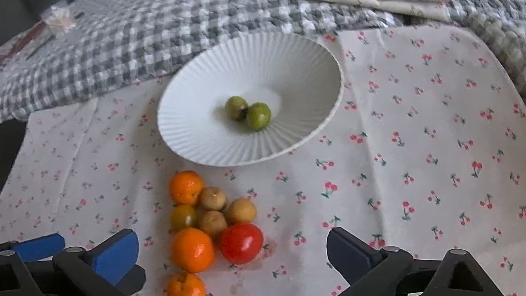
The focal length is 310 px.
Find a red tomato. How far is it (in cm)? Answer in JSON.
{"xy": [240, 242], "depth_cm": 24.9}
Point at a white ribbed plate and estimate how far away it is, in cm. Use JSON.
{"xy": [288, 72], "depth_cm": 36.4}
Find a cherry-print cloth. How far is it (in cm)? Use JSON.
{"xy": [430, 157], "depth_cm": 25.7}
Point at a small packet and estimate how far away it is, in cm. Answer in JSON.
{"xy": [57, 16], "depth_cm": 58.7}
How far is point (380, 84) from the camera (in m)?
0.329
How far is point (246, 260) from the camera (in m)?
0.251
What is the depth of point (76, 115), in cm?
49.3
